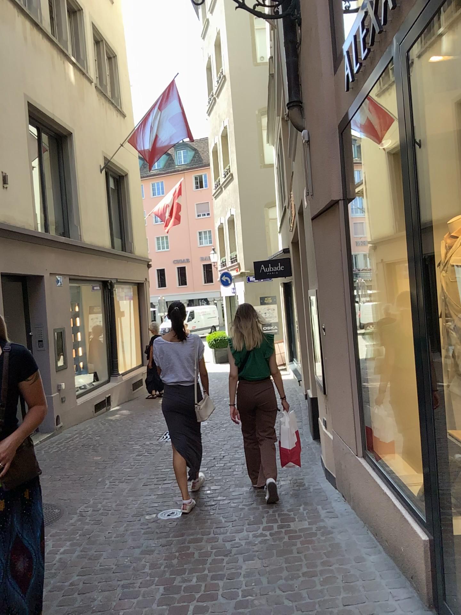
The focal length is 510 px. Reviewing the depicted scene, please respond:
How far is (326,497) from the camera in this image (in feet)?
13.0

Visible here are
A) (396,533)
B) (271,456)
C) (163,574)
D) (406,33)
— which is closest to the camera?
(406,33)

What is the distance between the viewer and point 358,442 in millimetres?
3596

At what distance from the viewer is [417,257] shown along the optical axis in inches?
83.8

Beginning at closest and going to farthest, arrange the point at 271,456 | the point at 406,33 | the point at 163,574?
the point at 406,33, the point at 163,574, the point at 271,456

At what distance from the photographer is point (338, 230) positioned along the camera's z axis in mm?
3436

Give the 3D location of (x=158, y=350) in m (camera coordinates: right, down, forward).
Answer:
(-0.59, 0.36, 4.16)

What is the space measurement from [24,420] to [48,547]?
5.99ft

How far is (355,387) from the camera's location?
3582 millimetres

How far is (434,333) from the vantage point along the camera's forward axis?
83.2 inches

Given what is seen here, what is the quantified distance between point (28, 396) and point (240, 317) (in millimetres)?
2137

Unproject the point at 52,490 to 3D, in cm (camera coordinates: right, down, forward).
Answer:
(-171, 176, 491)

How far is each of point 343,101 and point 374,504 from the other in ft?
7.89

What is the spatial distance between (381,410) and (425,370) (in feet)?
7.69

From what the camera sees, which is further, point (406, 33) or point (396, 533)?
point (396, 533)

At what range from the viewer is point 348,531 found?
3.23 meters

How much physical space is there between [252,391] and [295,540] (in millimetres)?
1309

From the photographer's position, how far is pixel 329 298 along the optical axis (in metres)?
3.66

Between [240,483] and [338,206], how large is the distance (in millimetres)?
2608

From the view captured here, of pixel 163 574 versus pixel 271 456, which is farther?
pixel 271 456

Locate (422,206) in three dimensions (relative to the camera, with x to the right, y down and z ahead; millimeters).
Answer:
(782, -405, 2102)

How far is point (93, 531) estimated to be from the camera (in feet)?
12.5
